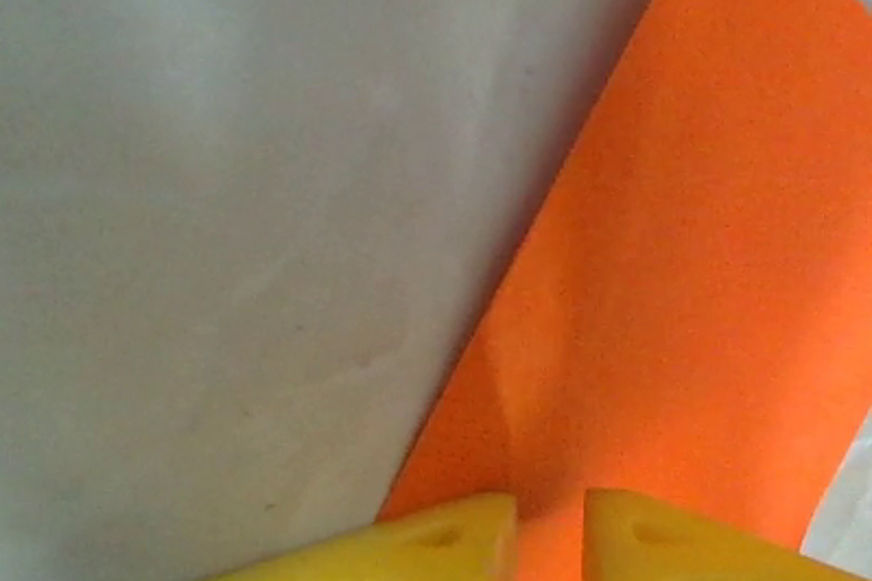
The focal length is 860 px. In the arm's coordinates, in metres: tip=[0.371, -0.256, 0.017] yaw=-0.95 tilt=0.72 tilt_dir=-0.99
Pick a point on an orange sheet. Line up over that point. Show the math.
Orange sheet: at (770, 186)
Where the gripper would land: (528, 516)
Gap right in the image ≈ 0.037 m
Gap up in the image ≈ 0.030 m
Image right, in the arm's axes = (cos(yaw), sin(yaw)) = (cos(-0.95), sin(-0.95)) = (0.582, -0.813)
Image up, in the arm's axes = (-sin(yaw), cos(yaw)) = (0.813, 0.582)
Move = gap right * image right + gap up * image up = 0.037 * (0.582, -0.813) + 0.030 * (0.813, 0.582) = (0.046, -0.013) m
Target = tip + move = (0.371, -0.256) + (0.046, -0.013) = (0.417, -0.269) m
Distance to move = sqrt(0.046^2 + (-0.013)^2) = 0.048 m
Lined up to begin with (within 0.02 m)? 0.048 >= 0.02, so no
